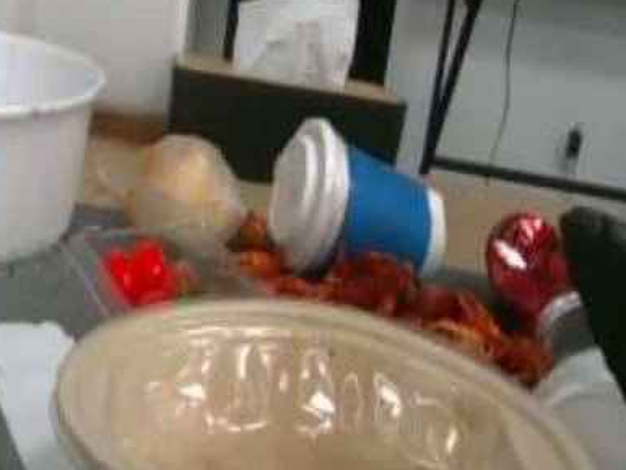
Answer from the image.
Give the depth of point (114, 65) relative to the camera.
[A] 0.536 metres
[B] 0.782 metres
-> B
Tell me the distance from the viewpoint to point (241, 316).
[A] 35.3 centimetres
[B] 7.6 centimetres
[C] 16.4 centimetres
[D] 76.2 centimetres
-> A
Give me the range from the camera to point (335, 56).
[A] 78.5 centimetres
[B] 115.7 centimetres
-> A
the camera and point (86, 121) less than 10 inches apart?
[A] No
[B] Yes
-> A
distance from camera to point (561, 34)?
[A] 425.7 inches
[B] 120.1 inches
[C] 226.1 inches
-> B
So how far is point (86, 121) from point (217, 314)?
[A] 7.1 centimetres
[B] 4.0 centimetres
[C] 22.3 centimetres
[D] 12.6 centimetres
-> C
